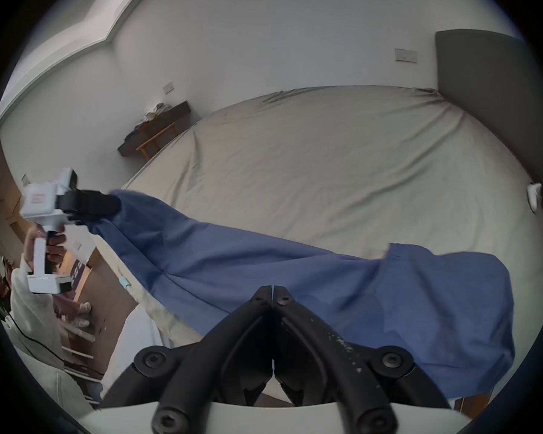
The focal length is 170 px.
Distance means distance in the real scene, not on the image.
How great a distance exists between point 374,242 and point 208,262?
233 mm

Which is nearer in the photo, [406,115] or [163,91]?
[406,115]

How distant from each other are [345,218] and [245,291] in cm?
17.1

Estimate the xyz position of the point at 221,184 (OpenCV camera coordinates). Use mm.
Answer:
(-122, -80, 403)

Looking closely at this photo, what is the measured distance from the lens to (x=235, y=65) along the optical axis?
3.414ft

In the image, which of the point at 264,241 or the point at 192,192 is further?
the point at 192,192

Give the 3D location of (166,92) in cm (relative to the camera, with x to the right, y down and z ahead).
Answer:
(-120.2, -139.1, 136.7)

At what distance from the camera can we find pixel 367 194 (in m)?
0.25

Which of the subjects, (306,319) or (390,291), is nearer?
(306,319)

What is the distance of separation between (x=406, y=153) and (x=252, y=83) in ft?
4.50

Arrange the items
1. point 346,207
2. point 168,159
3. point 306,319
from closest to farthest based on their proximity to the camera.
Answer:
1. point 306,319
2. point 346,207
3. point 168,159

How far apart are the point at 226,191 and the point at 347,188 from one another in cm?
25.2

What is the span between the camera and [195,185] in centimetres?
44.4

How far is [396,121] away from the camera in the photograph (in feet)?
1.29

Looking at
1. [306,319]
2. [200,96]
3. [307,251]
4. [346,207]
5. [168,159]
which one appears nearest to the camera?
[306,319]

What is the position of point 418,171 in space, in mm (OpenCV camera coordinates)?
(288, -88, 247)

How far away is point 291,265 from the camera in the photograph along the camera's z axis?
0.19m

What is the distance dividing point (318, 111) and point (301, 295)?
67.1 centimetres

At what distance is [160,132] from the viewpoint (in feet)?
3.91

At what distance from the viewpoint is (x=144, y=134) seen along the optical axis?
1163 mm

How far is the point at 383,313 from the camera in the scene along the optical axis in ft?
0.44

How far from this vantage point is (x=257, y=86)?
3.784 feet

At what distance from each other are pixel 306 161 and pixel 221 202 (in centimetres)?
20.5
